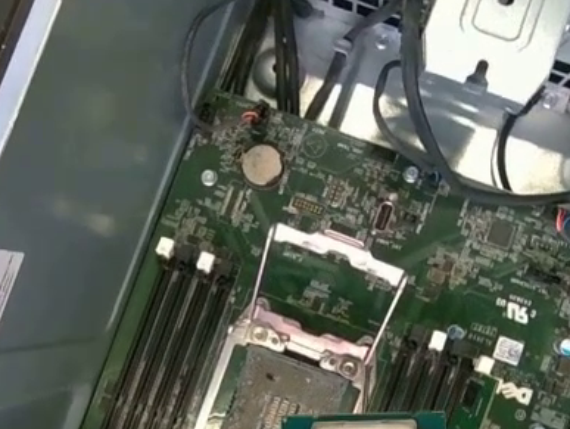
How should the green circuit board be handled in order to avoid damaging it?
The circuit board should be held by its edges, with precautions taken against static discharge.
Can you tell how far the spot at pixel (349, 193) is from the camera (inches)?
11.5
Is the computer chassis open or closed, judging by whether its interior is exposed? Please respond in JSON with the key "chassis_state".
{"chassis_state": "open"}
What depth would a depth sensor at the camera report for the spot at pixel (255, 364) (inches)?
11.0
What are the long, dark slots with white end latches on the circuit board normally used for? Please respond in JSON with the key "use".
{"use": "holding memory modules"}
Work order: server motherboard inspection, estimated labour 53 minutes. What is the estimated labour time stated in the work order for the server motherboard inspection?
The estimated labour time stated in the work order is 53 minutes.
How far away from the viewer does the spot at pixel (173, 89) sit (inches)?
10.5
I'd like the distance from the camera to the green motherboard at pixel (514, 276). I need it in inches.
11.0
